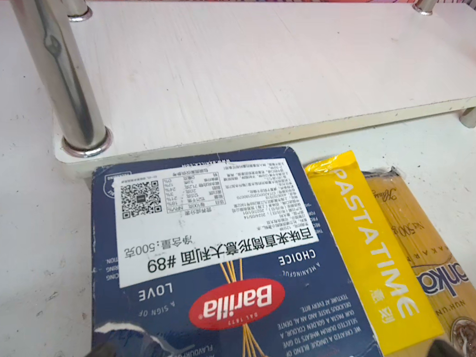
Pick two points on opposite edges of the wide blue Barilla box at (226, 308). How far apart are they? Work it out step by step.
Physical size ≈ 14.1 cm
Endpoints: (92, 310), (364, 307)
Size in pixels = √((364 - 92)² + (310 - 307)²) = 272 px
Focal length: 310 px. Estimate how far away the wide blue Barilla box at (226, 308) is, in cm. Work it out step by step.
Depth = focal length × physical size / size in pixels = 310 × 14.1 / 272 = 16.1 cm
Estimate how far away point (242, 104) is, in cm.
26.3
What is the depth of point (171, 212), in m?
0.181
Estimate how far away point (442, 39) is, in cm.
42.1
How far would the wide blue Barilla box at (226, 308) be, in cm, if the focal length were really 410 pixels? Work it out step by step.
Depth = focal length × physical size / size in pixels = 410 × 14.1 / 272 = 21.3 cm
